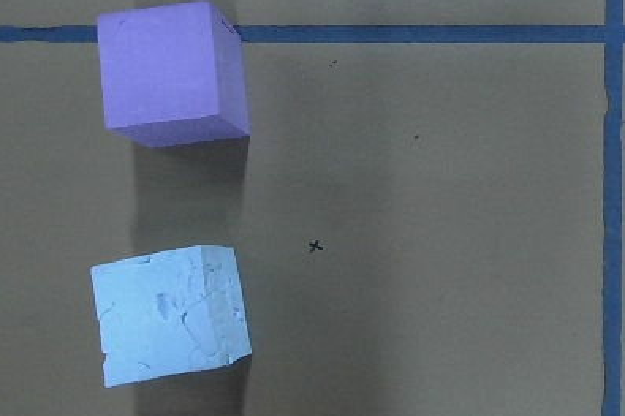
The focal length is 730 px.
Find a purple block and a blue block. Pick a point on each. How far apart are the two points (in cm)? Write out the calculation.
Purple block: pixel (173, 70), depth: about 36.9 cm
Blue block: pixel (168, 306), depth: about 36.3 cm
Offset across the image: about 11.8 cm
Depth offset = 36.9 - 36.3 = 0.6 cm
Total distance = sqrt(offset across the image^2 + depth offset^2) = sqrt(11.8^2 + 0.6^2) = 11.8 cm
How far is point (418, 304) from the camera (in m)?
0.410
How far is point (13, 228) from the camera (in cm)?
43.1
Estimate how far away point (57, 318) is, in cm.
42.5
